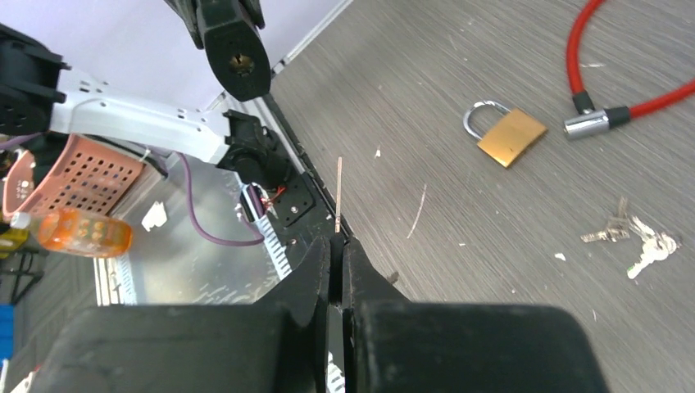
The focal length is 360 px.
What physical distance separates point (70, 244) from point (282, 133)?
482 mm

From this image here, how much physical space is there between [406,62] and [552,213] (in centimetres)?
32.5

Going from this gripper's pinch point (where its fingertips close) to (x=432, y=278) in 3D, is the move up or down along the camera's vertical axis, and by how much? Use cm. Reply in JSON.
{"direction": "down", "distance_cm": 8.1}

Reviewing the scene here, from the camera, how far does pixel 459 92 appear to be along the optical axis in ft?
1.68

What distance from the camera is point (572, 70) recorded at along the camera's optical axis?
1.405 ft

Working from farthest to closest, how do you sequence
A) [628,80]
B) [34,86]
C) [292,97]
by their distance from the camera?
[292,97] > [628,80] > [34,86]

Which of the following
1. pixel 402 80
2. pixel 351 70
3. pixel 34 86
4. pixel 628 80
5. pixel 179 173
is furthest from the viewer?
pixel 179 173

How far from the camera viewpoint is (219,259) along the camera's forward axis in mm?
646

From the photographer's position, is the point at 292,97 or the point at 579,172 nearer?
the point at 579,172

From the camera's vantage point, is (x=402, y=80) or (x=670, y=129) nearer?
(x=670, y=129)

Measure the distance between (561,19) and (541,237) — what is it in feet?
0.98

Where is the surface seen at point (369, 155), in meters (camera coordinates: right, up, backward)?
(0.040, 0.072, -0.556)

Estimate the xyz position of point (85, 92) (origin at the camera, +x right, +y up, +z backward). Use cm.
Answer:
(-28.8, 12.2, -39.2)

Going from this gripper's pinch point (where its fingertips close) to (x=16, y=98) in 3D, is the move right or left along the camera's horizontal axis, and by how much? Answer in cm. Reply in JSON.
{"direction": "left", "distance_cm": 31.4}

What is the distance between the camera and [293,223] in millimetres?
583

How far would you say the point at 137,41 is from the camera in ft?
2.13

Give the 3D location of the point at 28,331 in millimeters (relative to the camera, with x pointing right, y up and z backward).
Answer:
(-2273, -941, -2530)

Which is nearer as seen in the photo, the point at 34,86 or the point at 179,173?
the point at 34,86

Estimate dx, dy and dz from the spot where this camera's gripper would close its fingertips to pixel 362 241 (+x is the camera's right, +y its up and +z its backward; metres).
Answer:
(0.031, -0.042, -0.366)

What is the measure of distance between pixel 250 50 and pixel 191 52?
2.086 feet

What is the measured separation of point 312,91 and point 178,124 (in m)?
0.28

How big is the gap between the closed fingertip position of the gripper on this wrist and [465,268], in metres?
0.33

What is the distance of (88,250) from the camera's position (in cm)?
73.7

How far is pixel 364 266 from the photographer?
0.10 meters

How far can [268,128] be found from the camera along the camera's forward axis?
68.4cm

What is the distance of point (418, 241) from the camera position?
473 mm

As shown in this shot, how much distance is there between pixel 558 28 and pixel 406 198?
30.3 cm
